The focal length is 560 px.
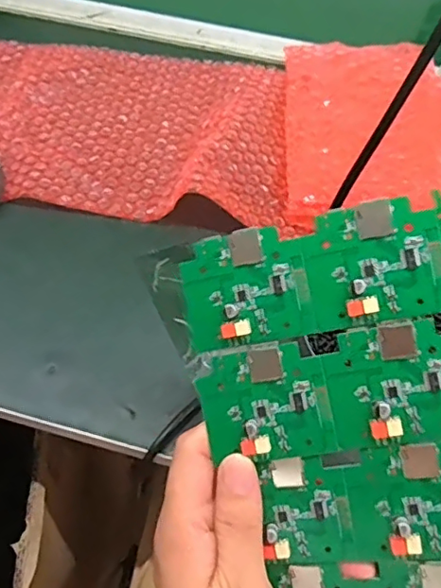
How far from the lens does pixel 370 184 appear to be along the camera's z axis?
43.6 cm

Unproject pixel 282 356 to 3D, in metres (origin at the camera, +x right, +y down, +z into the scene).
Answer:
(0.028, 0.029, 0.258)

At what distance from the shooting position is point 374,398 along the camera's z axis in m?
0.251

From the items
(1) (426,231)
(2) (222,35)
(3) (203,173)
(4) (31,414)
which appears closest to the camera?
(1) (426,231)

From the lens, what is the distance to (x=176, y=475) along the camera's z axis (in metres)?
0.259

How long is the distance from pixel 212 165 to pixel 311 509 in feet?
0.901

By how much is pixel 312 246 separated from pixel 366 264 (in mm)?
25

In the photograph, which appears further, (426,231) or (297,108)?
(297,108)

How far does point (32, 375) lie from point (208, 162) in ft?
0.680

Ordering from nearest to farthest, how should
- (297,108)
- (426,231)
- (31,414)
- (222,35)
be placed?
(426,231) → (31,414) → (297,108) → (222,35)

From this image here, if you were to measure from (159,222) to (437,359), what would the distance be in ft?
0.849

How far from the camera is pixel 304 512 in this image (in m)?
0.262

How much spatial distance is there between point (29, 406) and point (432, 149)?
1.190 feet

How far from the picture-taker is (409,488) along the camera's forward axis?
9.85 inches

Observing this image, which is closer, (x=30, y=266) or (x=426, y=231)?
(x=426, y=231)

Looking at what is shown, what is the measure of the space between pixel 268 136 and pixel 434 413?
0.303 meters

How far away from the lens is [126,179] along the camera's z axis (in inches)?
18.28

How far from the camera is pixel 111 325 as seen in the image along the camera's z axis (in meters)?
0.405

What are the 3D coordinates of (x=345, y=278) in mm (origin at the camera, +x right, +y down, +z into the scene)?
(56, -7, 254)

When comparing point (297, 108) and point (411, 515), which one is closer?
point (411, 515)

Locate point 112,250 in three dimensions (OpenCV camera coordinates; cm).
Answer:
(-8.4, -3.3, 43.7)

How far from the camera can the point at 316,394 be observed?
0.257m

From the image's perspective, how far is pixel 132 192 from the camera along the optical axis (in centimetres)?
45.5
